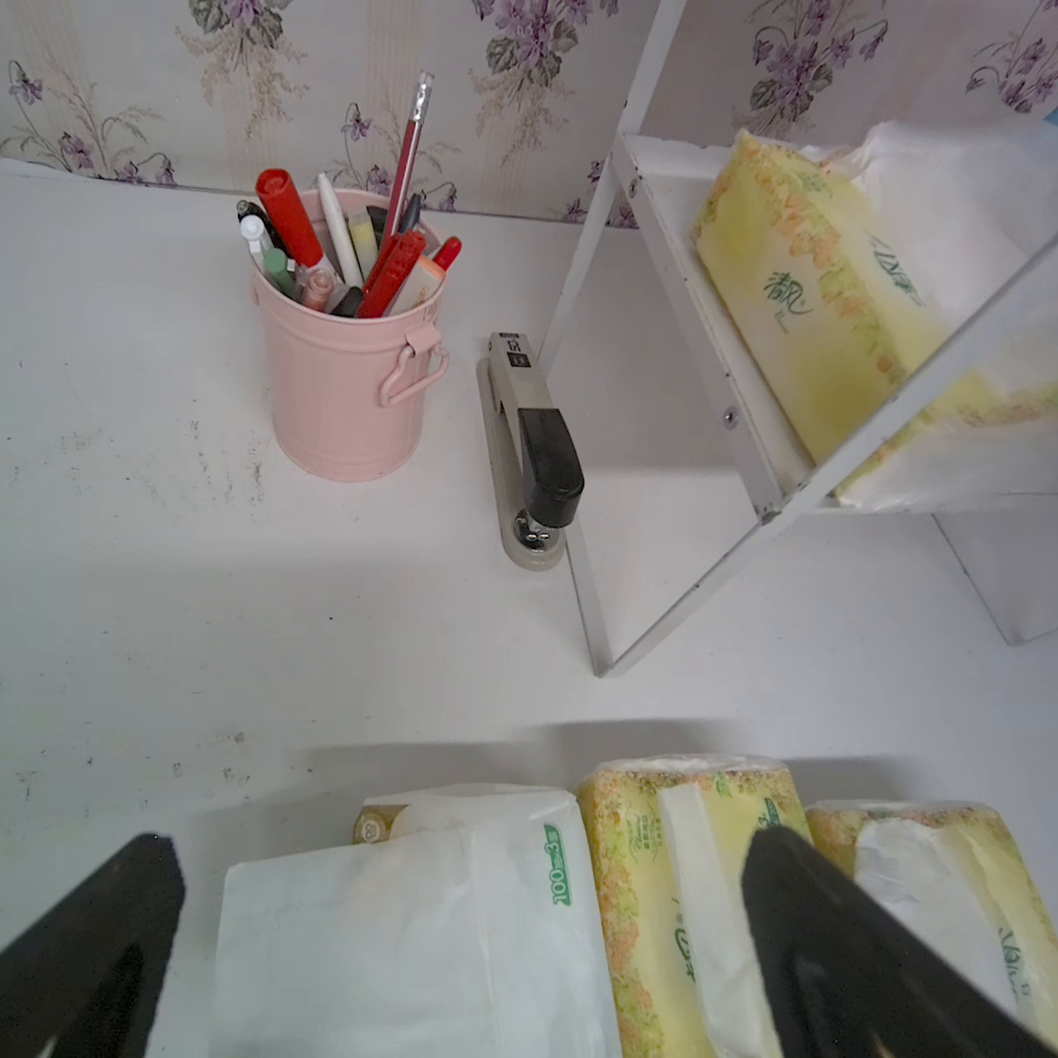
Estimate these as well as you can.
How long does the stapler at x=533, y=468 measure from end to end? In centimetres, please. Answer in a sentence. The maximum extent of the stapler at x=533, y=468 is roughly 14.7 cm.
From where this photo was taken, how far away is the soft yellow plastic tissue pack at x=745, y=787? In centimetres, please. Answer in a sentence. The camera is separated from the soft yellow plastic tissue pack at x=745, y=787 by 25.9 cm.
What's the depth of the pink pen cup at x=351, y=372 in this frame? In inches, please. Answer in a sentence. The z-distance from the camera to the pink pen cup at x=351, y=372 is 11.2 in.
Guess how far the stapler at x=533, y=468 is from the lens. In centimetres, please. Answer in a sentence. The camera is separated from the stapler at x=533, y=468 by 31.2 cm.
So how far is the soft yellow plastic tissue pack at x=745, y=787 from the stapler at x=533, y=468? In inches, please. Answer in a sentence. The real-world distance between the soft yellow plastic tissue pack at x=745, y=787 and the stapler at x=533, y=468 is approximately 6.6 in.
